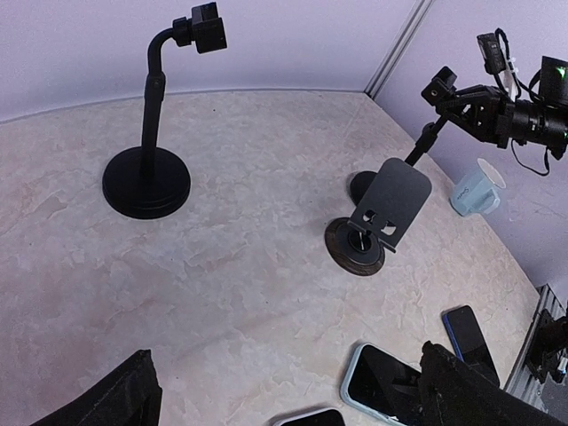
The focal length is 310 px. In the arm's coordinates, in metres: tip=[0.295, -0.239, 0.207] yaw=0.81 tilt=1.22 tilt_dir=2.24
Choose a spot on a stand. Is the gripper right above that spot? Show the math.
Stand: at (146, 181)
Spot straight below the gripper: (208, 414)
Gap right in the picture ≈ -0.108 m
Gap up in the picture ≈ 0.238 m
Picture right, in the arm's axes = (cos(yaw), sin(yaw)) = (cos(0.81), sin(0.81)) = (0.689, 0.724)
Picture up, in the arm's axes = (-sin(yaw), cos(yaw)) = (-0.724, 0.689)
Move = gap right × picture right + gap up × picture up = -0.108 × (0.689, 0.724) + 0.238 × (-0.724, 0.689) = (-0.247, 0.086) m
Target = tip + move = (0.295, -0.239) + (-0.247, 0.086) = (0.048, -0.153) m
Length of the move = √((-0.247)² + 0.086²) = 0.262 m
Lined up (within 0.02 m)? 0.262 ≥ 0.02, so no
